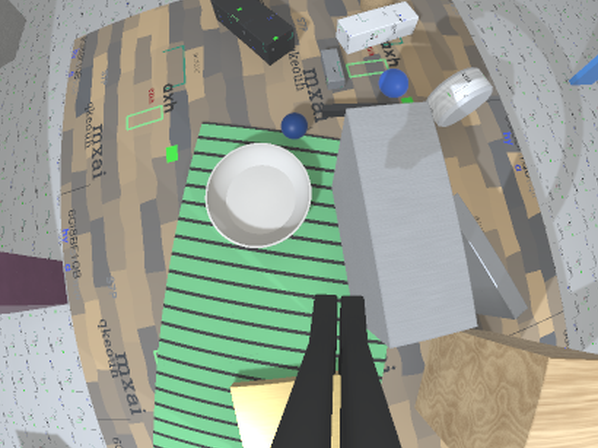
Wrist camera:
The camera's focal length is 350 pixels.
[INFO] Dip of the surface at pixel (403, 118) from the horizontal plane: 0 deg
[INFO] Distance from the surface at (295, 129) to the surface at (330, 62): 11.0 centimeters
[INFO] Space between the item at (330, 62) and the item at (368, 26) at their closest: 1.6 centimeters
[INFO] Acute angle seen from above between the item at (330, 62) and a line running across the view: 80 deg
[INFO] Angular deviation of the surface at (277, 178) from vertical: 88 deg
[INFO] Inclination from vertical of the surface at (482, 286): 0 deg
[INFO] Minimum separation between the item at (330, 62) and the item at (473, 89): 10.4 centimeters
